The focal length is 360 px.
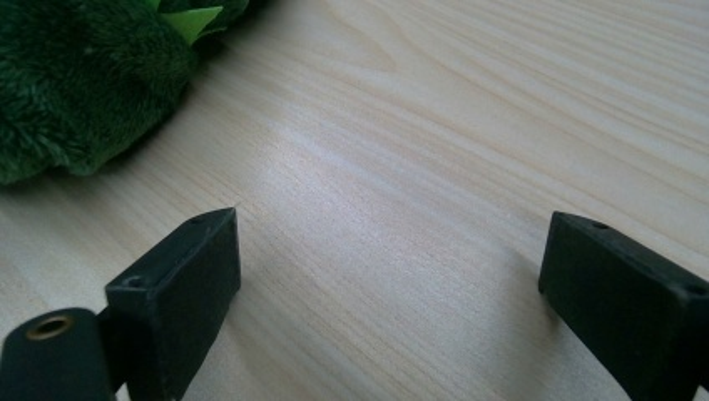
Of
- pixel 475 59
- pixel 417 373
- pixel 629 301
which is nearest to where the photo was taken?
pixel 629 301

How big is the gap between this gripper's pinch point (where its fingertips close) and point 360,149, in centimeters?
2.7

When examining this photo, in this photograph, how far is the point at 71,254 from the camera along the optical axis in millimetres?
106

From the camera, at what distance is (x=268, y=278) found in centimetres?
10.2

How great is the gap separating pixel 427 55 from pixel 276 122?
67mm

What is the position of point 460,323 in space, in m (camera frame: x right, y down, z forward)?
(0.028, 0.033, 0.096)

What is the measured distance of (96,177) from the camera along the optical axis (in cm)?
11.9

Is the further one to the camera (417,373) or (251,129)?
(251,129)

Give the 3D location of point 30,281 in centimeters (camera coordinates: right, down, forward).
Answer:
(-9.1, 2.3, 10.2)

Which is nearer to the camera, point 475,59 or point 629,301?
point 629,301

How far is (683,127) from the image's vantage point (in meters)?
0.13

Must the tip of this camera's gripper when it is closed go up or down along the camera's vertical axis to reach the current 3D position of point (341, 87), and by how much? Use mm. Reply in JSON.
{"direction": "up", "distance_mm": 49}

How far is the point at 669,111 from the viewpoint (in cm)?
13.2

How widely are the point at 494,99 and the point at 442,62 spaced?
0.03 metres

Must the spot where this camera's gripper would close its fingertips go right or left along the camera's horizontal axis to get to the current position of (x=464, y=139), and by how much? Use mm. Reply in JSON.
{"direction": "right", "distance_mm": 29}

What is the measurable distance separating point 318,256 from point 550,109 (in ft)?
0.33

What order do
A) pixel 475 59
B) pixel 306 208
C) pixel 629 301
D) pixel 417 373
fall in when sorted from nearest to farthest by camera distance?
1. pixel 629 301
2. pixel 417 373
3. pixel 306 208
4. pixel 475 59

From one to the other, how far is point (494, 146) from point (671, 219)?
57 mm

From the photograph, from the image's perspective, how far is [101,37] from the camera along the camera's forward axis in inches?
3.90

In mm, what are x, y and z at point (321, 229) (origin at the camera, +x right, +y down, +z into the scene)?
(-10, 9, 109)

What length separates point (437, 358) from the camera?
0.302ft

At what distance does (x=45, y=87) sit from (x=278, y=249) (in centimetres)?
7.3

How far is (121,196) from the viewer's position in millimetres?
115

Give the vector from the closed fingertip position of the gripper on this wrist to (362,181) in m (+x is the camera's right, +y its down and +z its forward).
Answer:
(-0.006, -0.013, 0.005)

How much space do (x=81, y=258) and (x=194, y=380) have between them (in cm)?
5.1

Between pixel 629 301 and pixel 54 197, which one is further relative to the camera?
pixel 54 197

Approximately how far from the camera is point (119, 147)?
0.11 meters
